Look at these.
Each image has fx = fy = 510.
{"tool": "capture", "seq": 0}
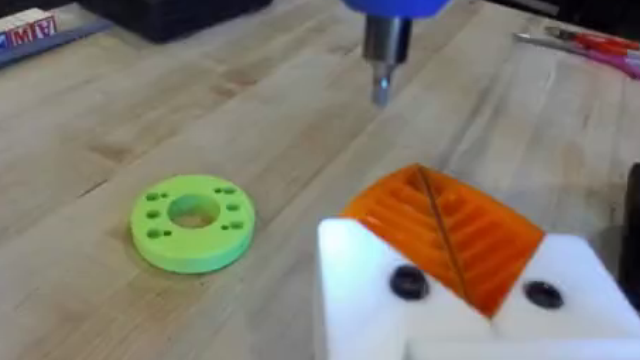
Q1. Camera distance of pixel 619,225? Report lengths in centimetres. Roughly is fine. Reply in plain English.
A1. The z-distance from the camera to pixel 619,225 is 46 centimetres.

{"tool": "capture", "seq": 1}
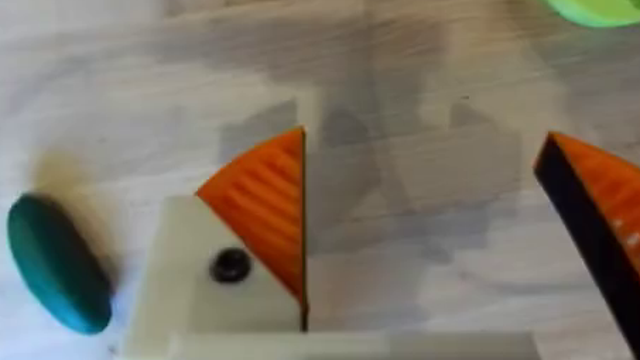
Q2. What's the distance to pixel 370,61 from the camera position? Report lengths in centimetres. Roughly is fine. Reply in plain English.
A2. Pixel 370,61 lies at roughly 31 centimetres from the camera.

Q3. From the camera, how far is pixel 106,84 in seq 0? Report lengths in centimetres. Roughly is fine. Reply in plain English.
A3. Judging by eye, pixel 106,84 in seq 0 is 54 centimetres from the camera.

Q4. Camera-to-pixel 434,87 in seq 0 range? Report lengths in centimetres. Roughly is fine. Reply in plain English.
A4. Pixel 434,87 in seq 0 lies at roughly 62 centimetres from the camera.

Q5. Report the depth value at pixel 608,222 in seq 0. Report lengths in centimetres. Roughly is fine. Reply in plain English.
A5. Pixel 608,222 in seq 0 sits 47 centimetres from the camera.

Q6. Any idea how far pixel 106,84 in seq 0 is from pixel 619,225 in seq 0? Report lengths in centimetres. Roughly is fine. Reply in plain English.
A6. In the real scene, pixel 106,84 in seq 0 and pixel 619,225 in seq 0 are separated by 51 centimetres, point to point.

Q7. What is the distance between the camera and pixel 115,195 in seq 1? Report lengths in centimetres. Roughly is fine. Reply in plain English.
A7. Pixel 115,195 in seq 1 lies at roughly 30 centimetres from the camera.

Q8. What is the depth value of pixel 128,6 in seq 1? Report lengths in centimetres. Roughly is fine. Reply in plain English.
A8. Looking through the camera, pixel 128,6 in seq 1 is about 30 centimetres away.

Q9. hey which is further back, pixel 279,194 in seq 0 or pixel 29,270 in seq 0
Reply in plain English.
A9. Looking at pixel 279,194 in seq 0 and pixel 29,270 in seq 0, the one further back is pixel 279,194 in seq 0.

